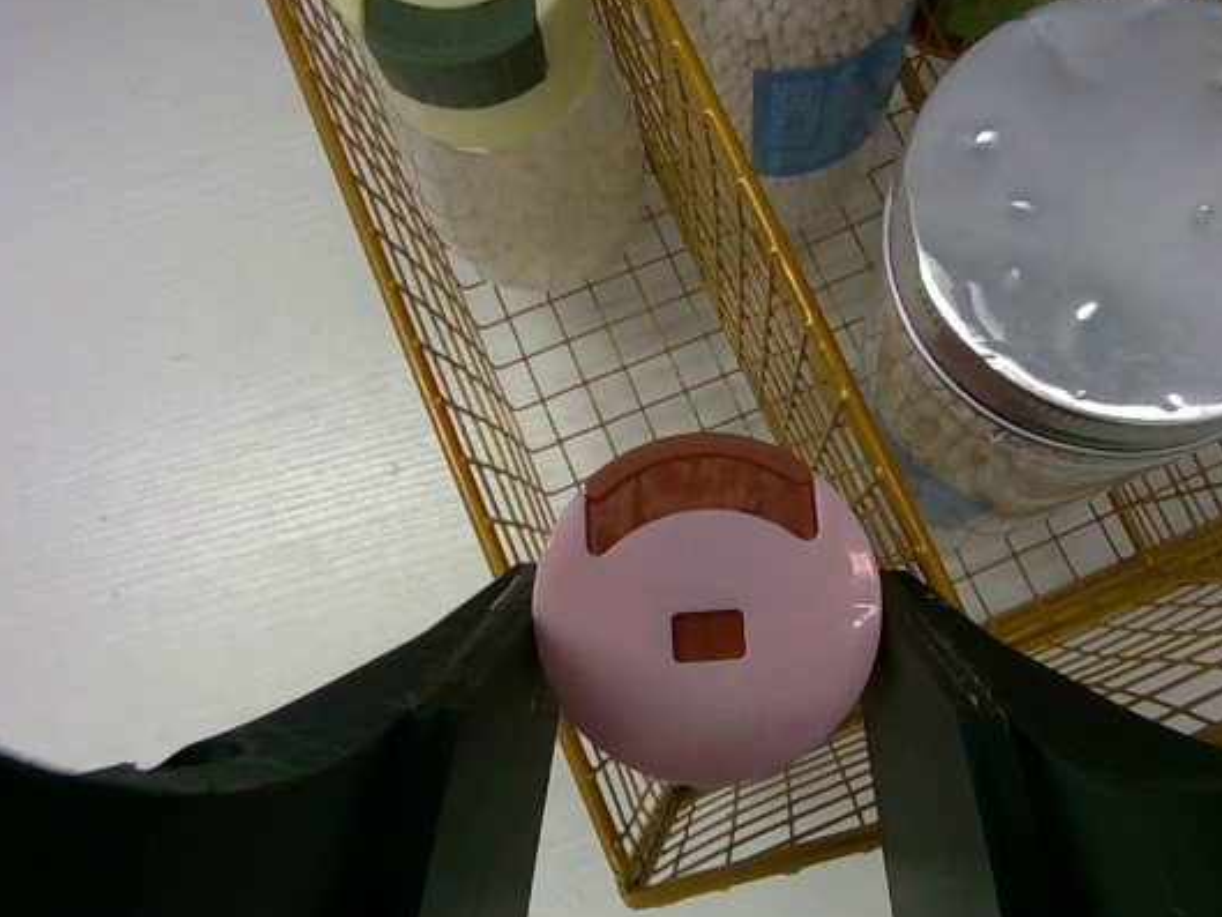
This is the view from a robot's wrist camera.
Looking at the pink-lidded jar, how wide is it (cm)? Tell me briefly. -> About 4.7 centimeters, judging by the image.
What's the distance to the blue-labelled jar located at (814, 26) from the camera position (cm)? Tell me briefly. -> About 16.1 centimeters.
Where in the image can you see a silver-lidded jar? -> (1130, 209)
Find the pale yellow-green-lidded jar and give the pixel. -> (463, 51)
